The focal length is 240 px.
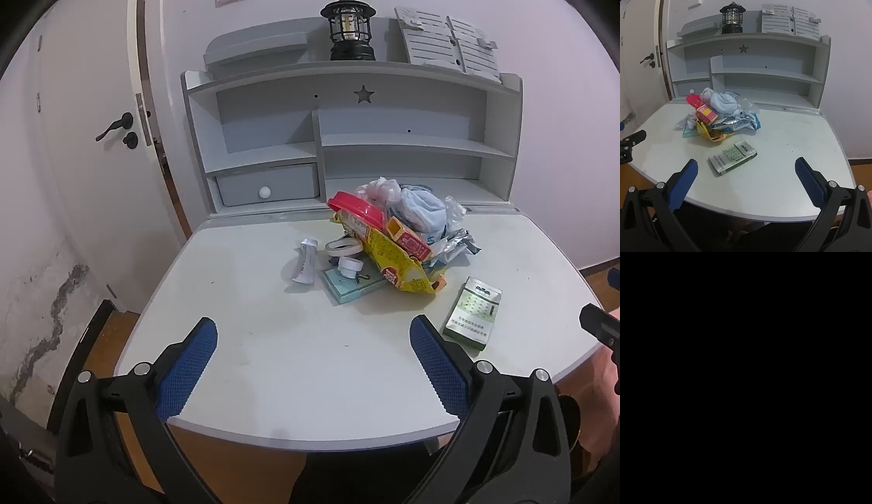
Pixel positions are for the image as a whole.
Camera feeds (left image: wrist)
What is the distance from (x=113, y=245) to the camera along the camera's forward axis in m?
0.72

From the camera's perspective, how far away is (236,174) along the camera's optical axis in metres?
0.48

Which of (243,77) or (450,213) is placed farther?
(243,77)

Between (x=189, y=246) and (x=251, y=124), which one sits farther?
(x=251, y=124)

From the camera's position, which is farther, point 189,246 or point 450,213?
point 189,246

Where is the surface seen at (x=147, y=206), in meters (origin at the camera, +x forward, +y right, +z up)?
(0.614, -0.516, 0.141)

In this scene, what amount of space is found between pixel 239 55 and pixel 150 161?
0.38 m

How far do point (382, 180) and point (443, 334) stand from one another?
19.5cm

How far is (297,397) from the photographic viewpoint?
0.19 metres

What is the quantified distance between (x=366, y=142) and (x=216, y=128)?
35.6cm

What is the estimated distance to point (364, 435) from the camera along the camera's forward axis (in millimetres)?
156

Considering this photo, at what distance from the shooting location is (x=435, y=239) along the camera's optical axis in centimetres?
27.5

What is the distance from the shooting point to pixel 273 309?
0.934ft

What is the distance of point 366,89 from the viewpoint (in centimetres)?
46.2

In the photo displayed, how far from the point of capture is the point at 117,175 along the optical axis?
545mm

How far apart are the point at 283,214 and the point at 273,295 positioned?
21.9 cm

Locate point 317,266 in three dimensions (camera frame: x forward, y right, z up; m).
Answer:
(0.342, 0.008, -0.021)
